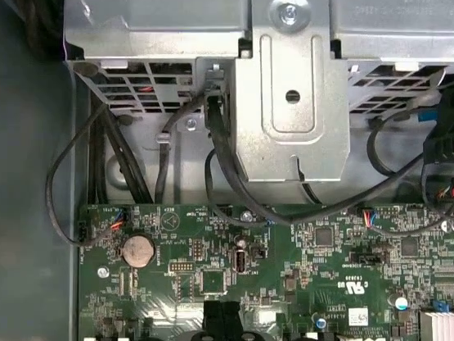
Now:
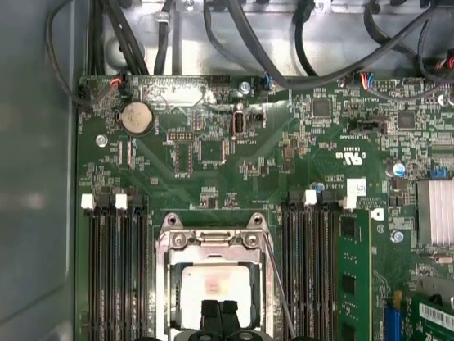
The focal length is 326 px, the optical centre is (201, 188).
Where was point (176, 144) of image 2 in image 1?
[177, 275]
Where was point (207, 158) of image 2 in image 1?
[208, 289]
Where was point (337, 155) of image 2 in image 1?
[339, 284]
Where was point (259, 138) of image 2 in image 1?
[261, 269]
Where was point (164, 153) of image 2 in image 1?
[165, 284]
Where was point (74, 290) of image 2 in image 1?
out of view
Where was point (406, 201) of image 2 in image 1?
[409, 330]
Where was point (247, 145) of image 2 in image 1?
[248, 275]
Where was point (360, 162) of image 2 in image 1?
[362, 291]
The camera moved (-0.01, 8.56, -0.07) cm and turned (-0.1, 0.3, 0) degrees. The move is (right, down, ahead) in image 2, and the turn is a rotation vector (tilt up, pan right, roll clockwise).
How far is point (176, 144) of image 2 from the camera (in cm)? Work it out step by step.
Match in image 1: (177, 275)
Lens distortion: small
With the camera's turn undone = (177, 275) rotated by (0.1, -0.3, 0) degrees = (175, 274)
Parallax in y = 274 − 144 = 130 px
Pixels from centre = 274 − 188 = 86 px
Depth = (focal length × move down − pixels from centre × move ahead) ÷ parallax = (326 × 8.56 − 86 × (-0.07)) ÷ 130 = (2790.56 − (-6.02)) ÷ 130 = 2796.58 ÷ 130 = 21.5 cm
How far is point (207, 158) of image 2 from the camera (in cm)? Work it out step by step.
Match in image 1: (208, 289)
Lens distortion: small
With the camera's turn undone = (208, 289) rotated by (0.1, -0.3, 0) degrees = (206, 288)
Parallax in y = 288 − 158 = 130 px
Pixels from centre = 288 − 188 = 100 px
Depth = (focal length × move down − pixels from centre × move ahead) ÷ parallax = (326 × 8.56 − 100 × (-0.07)) ÷ 130 = (2790.56 − (-7)) ÷ 130 = 2797.56 ÷ 130 = 21.5 cm
